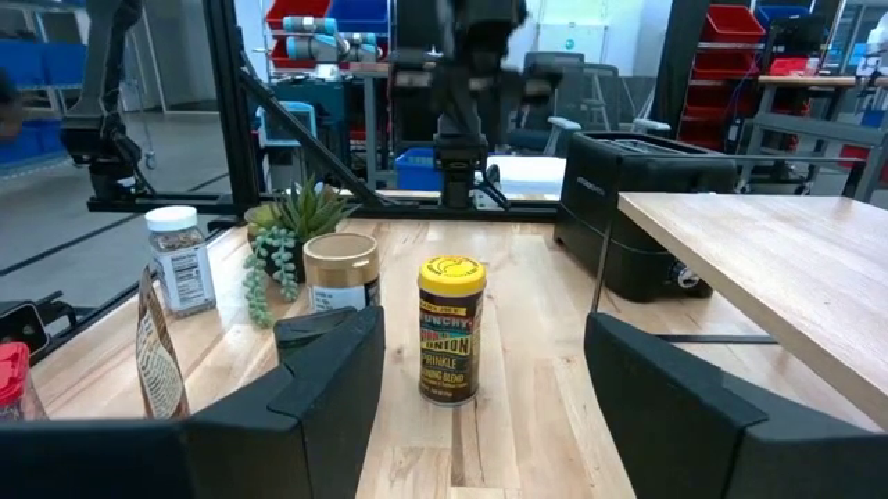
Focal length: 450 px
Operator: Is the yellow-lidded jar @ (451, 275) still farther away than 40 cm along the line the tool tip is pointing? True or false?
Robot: False
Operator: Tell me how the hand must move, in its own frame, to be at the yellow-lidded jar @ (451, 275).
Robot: 0.7 cm to the left / 6.9 cm down / 19.3 cm forward
